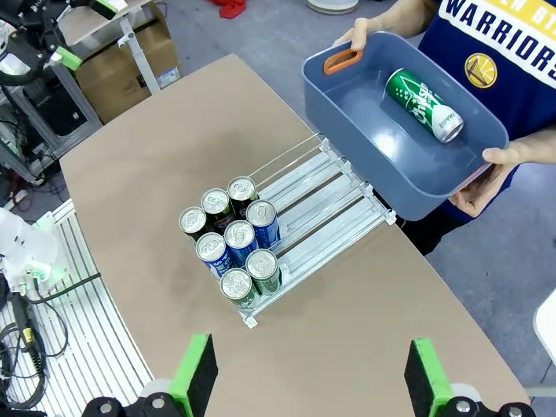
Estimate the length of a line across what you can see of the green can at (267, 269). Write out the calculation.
Physical size ≈ 4.7 cm
Edges: (252, 278), (277, 264)
Size in pixels = √((277 - 252)² + (278 - 264)²) = 29 px
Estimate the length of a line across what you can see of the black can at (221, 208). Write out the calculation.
Physical size ≈ 4.5 cm
Edges: (208, 216), (230, 204)
Size in pixels = √((230 - 208)² + (216 - 204)²) = 25 px
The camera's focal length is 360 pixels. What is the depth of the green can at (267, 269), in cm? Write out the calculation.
Distance from the camera = focal length · physical size / size in pixels = 360 · 4.7 / 29 = 58.3 cm
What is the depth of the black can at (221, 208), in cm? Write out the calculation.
Distance from the camera = focal length · physical size / size in pixels = 360 · 4.5 / 25 = 64.8 cm
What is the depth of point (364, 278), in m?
0.71
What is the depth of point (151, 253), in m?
0.74
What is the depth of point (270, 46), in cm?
209.3
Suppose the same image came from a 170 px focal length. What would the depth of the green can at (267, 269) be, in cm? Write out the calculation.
Distance from the camera = focal length · physical size / size in pixels = 170 · 4.7 / 29 = 27.6 cm
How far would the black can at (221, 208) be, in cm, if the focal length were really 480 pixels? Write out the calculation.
Distance from the camera = focal length · physical size / size in pixels = 480 · 4.5 / 25 = 86.4 cm
